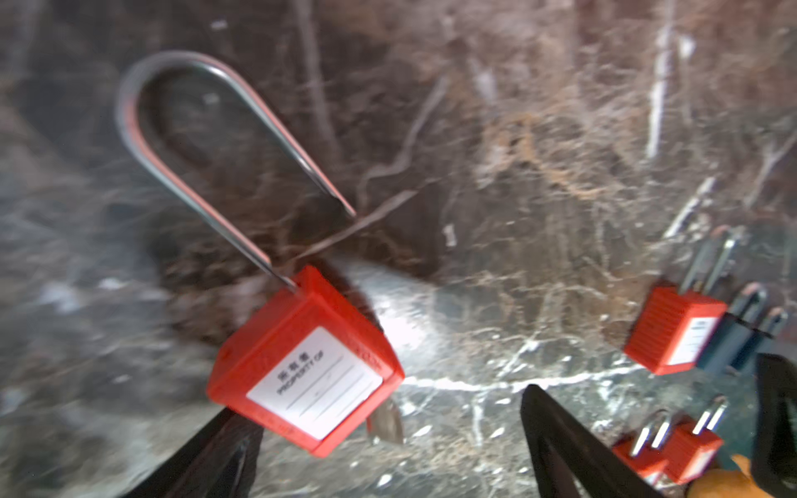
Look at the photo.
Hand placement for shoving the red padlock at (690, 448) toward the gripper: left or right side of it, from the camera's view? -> right
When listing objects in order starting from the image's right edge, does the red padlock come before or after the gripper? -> before
